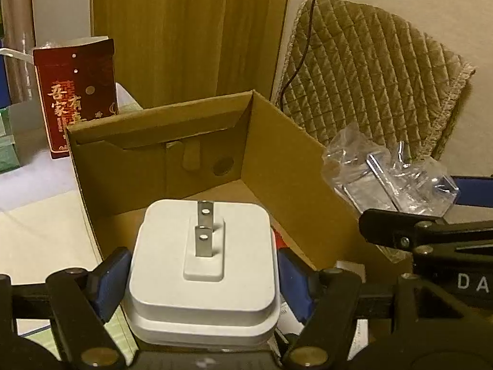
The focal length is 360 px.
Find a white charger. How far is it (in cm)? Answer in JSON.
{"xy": [202, 285], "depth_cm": 12.0}
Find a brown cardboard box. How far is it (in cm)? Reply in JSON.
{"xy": [234, 149], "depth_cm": 42.2}
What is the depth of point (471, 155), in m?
0.551
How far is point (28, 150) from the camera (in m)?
0.482
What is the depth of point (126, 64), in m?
0.680
